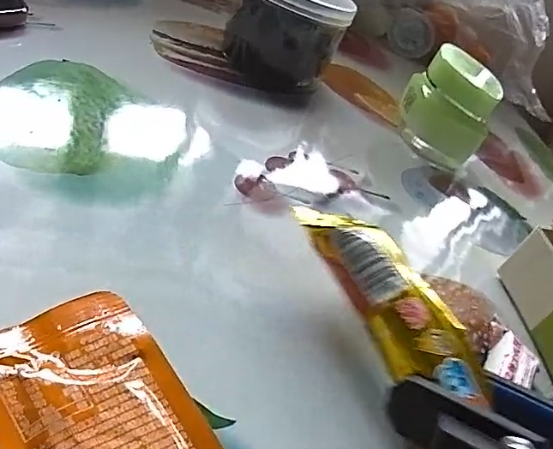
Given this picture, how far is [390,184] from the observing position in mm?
281

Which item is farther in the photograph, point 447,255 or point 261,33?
point 261,33

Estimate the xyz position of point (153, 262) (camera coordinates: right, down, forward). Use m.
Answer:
(-0.041, 0.013, 0.173)

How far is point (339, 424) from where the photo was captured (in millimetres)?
160

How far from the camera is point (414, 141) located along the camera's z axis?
0.33 metres

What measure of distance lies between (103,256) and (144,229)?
0.068 ft

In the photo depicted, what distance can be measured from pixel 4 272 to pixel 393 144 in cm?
24.2

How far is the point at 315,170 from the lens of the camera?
0.26m

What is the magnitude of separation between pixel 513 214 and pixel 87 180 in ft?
0.92

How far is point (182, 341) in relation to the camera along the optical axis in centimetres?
15.6

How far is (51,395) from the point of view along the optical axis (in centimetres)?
12.0

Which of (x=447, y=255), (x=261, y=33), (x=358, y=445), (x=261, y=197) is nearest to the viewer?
(x=358, y=445)

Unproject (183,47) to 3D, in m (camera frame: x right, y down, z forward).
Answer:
(-0.049, -0.107, 0.303)

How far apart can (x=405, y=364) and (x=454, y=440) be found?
35 mm

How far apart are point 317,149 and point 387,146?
2.42 inches

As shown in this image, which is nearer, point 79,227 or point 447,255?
point 79,227

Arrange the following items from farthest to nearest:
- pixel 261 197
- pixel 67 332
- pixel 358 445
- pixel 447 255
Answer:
pixel 447 255 > pixel 261 197 > pixel 358 445 > pixel 67 332

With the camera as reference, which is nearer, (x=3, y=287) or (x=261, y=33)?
(x=3, y=287)

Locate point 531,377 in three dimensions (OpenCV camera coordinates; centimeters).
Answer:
(10.9, 5.4, 19.6)

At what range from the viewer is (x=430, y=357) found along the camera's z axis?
157 millimetres

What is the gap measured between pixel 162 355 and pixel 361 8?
420mm

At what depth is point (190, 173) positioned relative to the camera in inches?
8.47

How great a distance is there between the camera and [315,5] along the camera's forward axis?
0.28 meters
